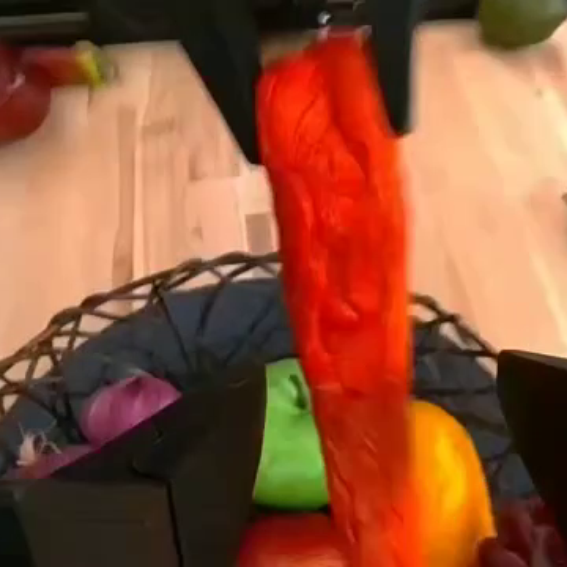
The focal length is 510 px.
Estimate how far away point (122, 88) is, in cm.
46.2
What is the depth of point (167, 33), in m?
0.490
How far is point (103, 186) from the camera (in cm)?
41.1
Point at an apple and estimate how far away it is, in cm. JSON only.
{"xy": [290, 485], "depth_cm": 24.7}
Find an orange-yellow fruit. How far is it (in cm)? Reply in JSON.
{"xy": [459, 525], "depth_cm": 23.5}
